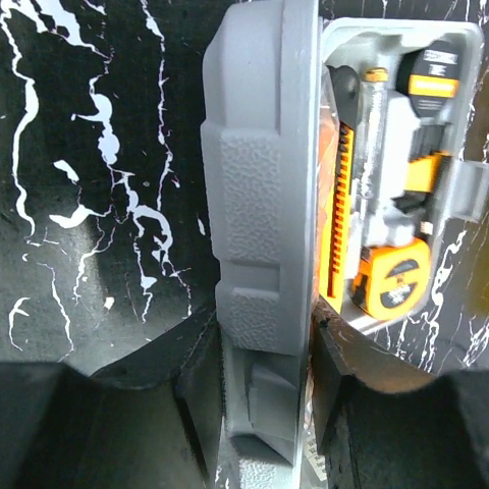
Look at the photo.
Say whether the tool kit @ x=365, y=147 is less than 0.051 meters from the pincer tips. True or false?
False.
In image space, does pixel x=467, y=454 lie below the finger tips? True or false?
True.
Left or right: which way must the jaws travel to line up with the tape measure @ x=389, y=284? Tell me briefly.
Right, as far as I can tell.
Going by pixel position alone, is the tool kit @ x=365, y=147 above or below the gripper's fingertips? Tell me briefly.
The tool kit @ x=365, y=147 appears above the gripper's fingertips in the frame.
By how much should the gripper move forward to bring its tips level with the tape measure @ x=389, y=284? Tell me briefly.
Estimated 0.079 meters.
